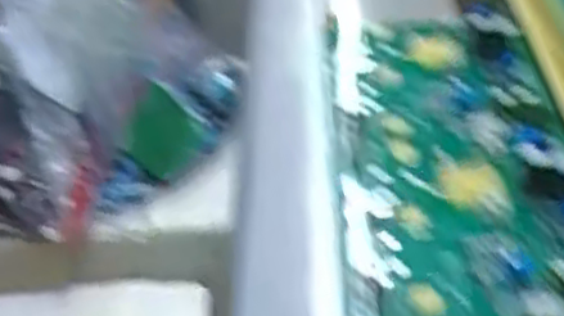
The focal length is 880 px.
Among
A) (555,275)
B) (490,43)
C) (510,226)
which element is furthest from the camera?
(490,43)

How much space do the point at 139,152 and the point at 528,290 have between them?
19.51 inches

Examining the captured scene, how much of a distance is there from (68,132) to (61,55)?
0.285ft

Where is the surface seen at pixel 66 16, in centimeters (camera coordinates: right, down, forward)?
(-20.5, -13.5, 82.0)

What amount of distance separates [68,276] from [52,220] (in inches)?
2.87

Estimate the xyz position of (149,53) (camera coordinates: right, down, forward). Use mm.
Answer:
(-132, -105, 870)

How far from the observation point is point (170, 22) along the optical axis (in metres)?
0.92

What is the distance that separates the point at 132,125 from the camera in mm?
811

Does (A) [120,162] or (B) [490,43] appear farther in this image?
(A) [120,162]

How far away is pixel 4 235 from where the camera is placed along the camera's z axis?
775 mm

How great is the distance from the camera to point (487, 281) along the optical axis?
15.71 inches

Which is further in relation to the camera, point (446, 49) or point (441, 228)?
point (446, 49)

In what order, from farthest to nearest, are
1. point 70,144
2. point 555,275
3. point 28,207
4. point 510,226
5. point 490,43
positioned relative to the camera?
1. point 70,144
2. point 28,207
3. point 490,43
4. point 510,226
5. point 555,275

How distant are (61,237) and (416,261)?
1.355ft

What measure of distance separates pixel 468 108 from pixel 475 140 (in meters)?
0.03

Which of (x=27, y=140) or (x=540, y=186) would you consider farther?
(x=27, y=140)

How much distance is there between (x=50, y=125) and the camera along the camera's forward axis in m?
0.80

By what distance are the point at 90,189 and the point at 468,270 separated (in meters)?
0.45

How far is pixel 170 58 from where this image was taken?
2.949 feet

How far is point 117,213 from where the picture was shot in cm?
79.2

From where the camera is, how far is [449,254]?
1.337 ft

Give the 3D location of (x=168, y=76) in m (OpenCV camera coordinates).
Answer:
(-0.116, -0.084, 0.895)

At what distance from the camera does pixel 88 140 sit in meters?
0.81
